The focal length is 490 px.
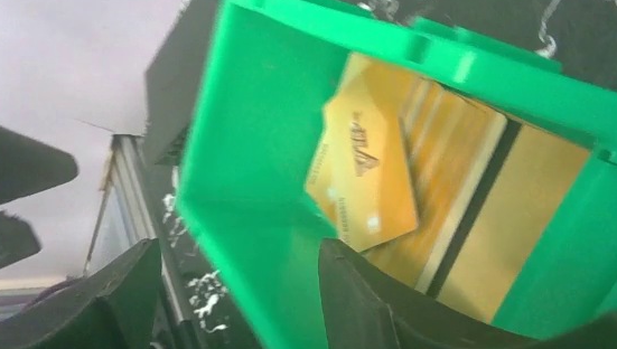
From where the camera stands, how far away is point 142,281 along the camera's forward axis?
11.9 cm

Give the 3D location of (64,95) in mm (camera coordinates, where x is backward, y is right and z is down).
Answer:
(-542, -288, -94)

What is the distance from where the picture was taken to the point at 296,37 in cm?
23.9

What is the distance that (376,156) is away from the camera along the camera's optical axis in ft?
0.75

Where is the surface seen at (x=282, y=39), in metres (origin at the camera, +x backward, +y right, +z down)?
(-0.236, -0.013, -0.065)

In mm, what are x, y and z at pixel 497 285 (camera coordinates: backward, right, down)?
(-186, 68, 41)

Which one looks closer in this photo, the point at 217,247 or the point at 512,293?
the point at 512,293

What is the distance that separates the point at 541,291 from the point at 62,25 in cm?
51.6

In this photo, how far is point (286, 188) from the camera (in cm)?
27.2

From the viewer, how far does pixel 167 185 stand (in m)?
0.48

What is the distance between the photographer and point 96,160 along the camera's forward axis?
24.58 inches

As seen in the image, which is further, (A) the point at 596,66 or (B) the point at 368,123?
(B) the point at 368,123

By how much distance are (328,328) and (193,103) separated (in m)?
0.28

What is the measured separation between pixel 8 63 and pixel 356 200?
44.9cm

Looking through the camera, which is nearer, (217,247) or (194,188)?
(217,247)

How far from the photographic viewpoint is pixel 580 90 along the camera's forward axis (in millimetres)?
119

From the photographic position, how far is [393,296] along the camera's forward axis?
0.314ft

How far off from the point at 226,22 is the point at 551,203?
0.15m

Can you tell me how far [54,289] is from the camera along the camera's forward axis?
2.331 ft

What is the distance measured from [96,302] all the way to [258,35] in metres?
0.17

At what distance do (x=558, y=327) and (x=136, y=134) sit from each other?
0.58 metres

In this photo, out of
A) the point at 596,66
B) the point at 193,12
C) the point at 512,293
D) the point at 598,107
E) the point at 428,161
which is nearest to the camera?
the point at 598,107

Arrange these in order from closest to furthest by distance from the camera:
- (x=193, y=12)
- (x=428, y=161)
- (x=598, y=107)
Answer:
(x=598, y=107) → (x=428, y=161) → (x=193, y=12)
